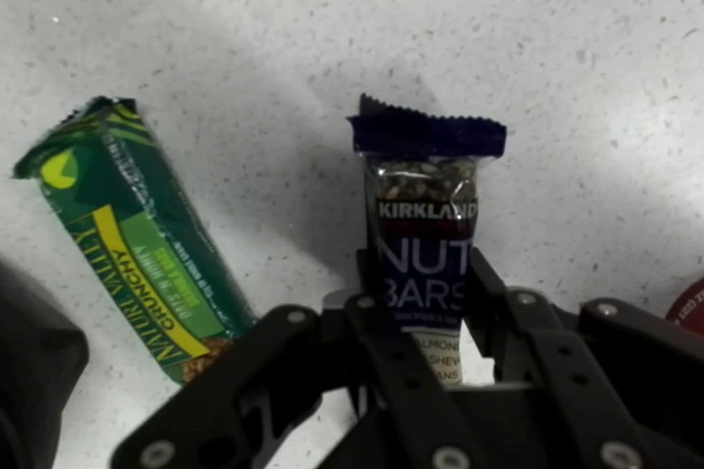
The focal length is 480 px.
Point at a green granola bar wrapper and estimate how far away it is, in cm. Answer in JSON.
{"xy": [97, 167], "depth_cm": 15.6}
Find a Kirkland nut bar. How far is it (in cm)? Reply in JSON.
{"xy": [419, 148], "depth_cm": 13.3}
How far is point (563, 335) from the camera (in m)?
0.10
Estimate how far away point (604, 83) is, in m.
0.15
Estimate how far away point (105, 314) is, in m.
0.21
